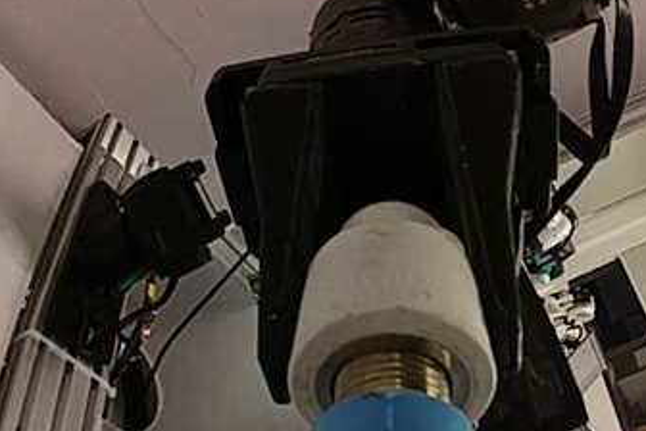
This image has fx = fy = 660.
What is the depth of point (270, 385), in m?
0.128
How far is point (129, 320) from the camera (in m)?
0.561
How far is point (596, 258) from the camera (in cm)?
580.2
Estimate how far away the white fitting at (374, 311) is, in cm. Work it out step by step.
Physical span ≈ 3.2 cm
Endpoints: (300, 311), (481, 311)
Span in the image = 481 − 300 = 181 px
Distance = focal length × physical span ÷ span in the image = 660 × 3.2 ÷ 181 = 11.7 cm
